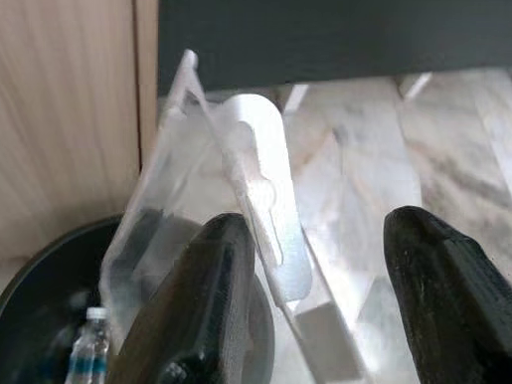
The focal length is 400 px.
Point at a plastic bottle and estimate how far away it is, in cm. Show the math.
Location: (87, 360)
Endpoints: (72, 353), (106, 360)
Size in the image = sqrt((106 - 72)^2 + (360 - 353)^2) = 35 px
Physical size ≈ 4.8 cm
Distance = focal length * physical size / size in the image = 400 * 4.8 / 35 = 54.9 cm
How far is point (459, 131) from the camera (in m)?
1.144
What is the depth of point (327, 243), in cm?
86.2
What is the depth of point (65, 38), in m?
0.299
